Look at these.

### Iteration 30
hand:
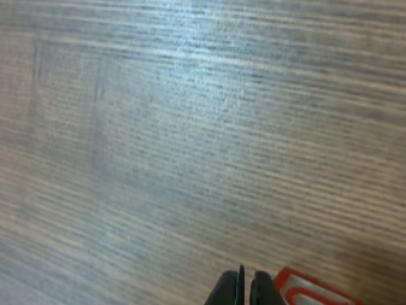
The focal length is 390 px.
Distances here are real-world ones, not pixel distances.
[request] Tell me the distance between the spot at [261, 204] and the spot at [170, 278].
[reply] Estimated: 2 inches.
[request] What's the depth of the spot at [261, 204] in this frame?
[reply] I'd estimate 5 inches.

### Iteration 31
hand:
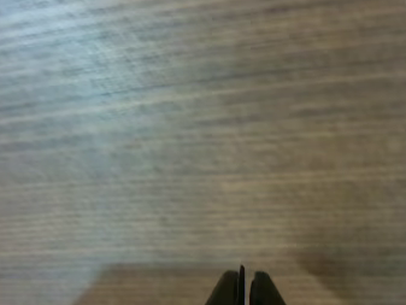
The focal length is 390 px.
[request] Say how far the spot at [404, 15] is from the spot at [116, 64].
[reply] That's roughly 3 inches.
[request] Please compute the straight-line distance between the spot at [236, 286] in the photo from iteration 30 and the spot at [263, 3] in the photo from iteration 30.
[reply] 4 inches
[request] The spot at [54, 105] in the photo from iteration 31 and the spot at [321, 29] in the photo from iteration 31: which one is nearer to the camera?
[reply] the spot at [321, 29] in the photo from iteration 31
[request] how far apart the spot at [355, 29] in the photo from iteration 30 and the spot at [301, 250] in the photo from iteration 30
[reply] It comes to 3 inches.
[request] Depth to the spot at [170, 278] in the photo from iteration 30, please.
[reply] I'd estimate 6 inches.
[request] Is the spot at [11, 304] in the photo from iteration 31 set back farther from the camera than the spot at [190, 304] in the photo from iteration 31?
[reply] Yes
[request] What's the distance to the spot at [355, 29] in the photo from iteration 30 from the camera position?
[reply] About 5 inches from the camera.
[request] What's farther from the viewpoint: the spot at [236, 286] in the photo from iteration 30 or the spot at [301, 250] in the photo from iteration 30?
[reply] The spot at [301, 250] in the photo from iteration 30 is more distant.
